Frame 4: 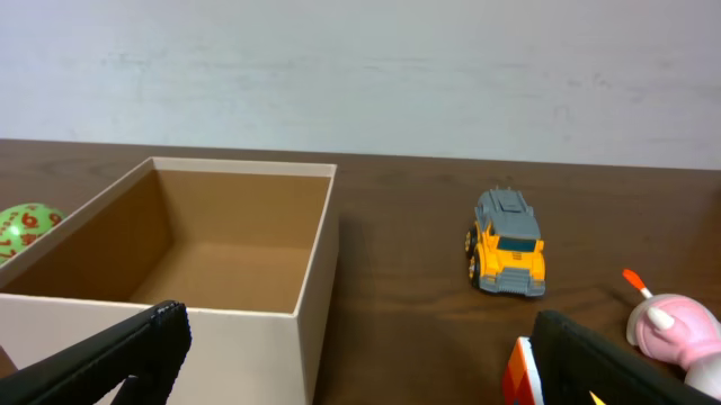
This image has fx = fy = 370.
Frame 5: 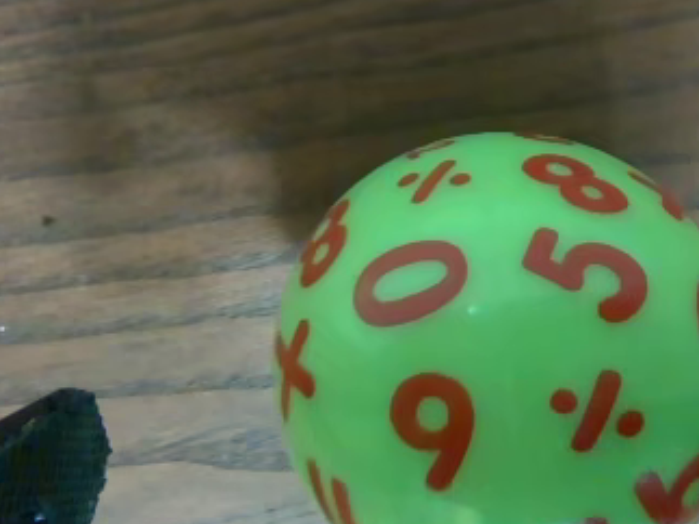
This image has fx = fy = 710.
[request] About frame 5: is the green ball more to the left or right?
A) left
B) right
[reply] B
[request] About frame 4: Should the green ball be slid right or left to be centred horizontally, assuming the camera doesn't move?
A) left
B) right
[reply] B
